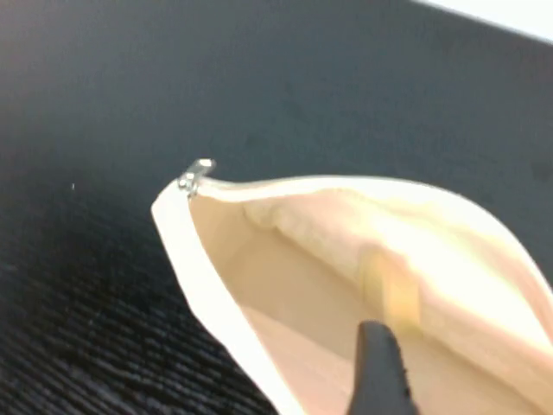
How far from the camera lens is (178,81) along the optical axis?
1.137 feet

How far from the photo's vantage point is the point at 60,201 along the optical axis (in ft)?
1.049

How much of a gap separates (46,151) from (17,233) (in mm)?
56

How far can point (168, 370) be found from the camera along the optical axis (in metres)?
0.271

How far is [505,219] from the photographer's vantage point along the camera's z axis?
0.934 feet

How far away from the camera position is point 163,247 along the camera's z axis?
0.983 feet

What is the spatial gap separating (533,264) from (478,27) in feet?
0.554

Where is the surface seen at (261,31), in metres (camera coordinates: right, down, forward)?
(-0.009, -0.126, 0.356)

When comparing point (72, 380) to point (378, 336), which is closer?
point (378, 336)

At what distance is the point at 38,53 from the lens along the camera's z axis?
14.55 inches

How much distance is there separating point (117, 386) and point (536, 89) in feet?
0.951

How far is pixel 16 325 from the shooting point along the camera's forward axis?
29.0 cm

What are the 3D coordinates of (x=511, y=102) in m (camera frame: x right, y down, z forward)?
(0.140, -0.069, 0.313)

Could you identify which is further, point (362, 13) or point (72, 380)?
point (362, 13)

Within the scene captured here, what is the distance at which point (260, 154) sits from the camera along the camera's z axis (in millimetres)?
318

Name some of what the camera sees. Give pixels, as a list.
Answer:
- pale yellow-tan eraser [390,290]
- pencil case [260,277]

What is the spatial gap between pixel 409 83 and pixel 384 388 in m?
0.272

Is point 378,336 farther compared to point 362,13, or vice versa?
point 362,13
